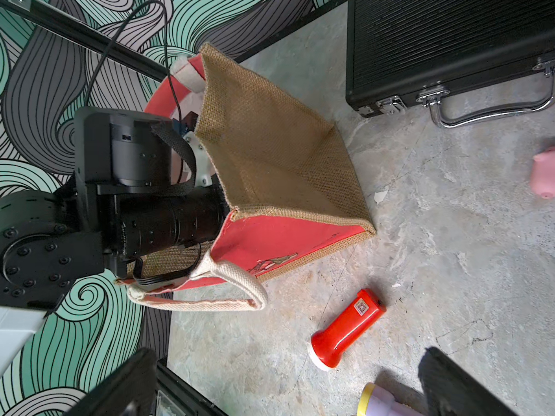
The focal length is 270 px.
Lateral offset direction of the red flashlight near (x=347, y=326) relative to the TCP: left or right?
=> The answer is right.
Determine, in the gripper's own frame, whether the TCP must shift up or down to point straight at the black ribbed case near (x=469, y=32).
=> Move the gripper up.
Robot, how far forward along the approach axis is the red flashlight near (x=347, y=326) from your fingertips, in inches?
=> Roughly 7.3 in.
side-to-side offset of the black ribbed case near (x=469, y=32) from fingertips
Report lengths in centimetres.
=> 18.8 cm right, more or less.
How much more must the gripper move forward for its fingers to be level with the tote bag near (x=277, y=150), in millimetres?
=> Estimated 261 mm.
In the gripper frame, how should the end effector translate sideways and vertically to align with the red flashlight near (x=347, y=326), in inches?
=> It's 3.3 in right and 7.5 in down.
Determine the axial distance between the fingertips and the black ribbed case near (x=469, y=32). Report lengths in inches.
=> About 10.1 in, forward only.
